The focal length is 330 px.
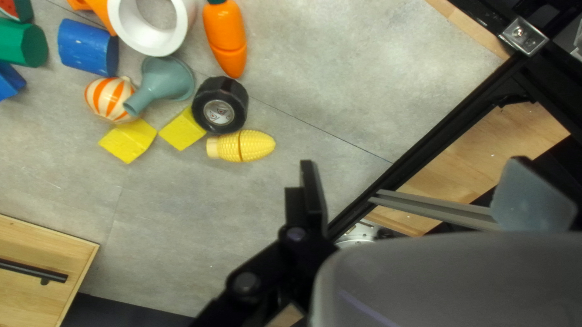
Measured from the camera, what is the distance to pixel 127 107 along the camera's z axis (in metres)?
0.32

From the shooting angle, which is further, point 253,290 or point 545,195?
point 545,195

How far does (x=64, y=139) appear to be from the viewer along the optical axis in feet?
1.35

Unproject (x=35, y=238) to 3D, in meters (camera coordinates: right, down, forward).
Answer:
(-0.417, 0.118, 0.534)

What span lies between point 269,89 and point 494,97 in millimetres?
229

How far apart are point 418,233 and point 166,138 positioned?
39.3 cm

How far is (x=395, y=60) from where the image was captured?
12.80 inches

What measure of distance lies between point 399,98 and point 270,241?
1.062ft

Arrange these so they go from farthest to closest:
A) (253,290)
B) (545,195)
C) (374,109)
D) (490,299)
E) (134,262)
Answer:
(134,262) → (374,109) → (545,195) → (253,290) → (490,299)

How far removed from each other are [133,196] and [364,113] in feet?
1.16

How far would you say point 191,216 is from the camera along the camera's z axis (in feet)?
1.69

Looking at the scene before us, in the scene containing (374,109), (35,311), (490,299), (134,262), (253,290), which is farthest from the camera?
(134,262)

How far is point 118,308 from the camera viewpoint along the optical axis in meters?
0.74

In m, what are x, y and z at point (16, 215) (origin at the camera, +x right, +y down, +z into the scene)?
(-0.444, 0.080, 0.530)

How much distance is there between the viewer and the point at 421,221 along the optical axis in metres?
0.49

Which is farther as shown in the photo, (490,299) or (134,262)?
(134,262)

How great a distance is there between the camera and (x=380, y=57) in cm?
32.4

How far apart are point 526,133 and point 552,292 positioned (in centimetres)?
38.6

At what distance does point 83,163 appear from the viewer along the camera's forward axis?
441mm

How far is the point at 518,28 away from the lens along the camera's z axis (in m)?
0.30

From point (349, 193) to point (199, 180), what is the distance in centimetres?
21.2

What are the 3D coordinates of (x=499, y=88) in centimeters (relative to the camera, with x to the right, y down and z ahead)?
(20.7, -7.7, 32.1)

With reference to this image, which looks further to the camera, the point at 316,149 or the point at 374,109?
the point at 316,149
